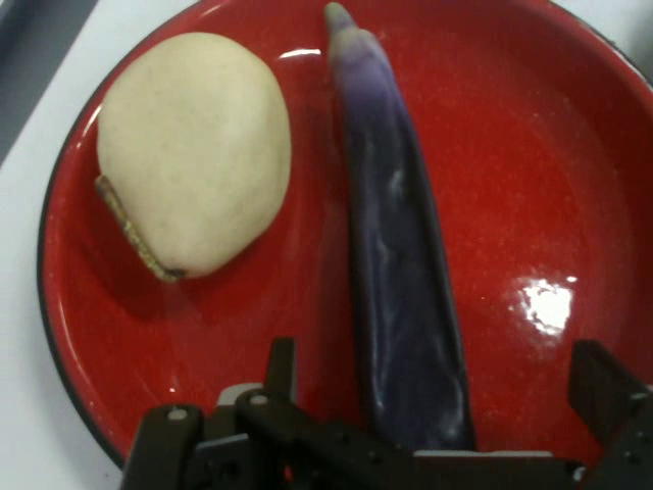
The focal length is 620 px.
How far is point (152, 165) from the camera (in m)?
0.206
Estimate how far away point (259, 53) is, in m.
0.283
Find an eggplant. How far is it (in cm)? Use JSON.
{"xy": [403, 264], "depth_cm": 21.2}
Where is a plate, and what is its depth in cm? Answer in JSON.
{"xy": [531, 133], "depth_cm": 26.7}
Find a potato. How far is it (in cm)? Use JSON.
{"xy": [189, 154], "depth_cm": 20.7}
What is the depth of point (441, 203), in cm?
25.9
